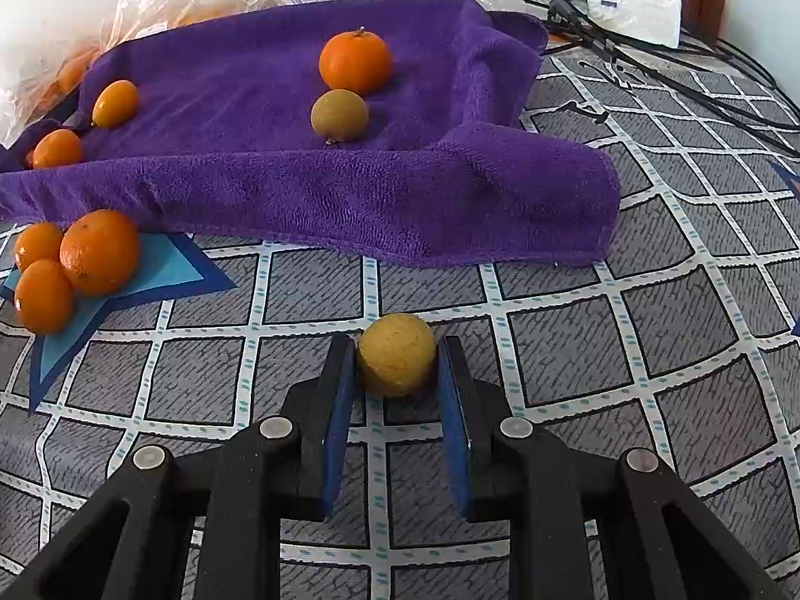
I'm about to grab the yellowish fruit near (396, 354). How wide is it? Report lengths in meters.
0.021 m

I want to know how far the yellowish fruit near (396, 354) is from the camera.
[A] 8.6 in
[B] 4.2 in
B

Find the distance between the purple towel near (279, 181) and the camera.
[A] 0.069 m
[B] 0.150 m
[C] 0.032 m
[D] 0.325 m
B

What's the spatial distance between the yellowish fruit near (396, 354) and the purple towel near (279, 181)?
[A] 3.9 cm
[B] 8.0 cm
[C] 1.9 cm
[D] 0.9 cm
B

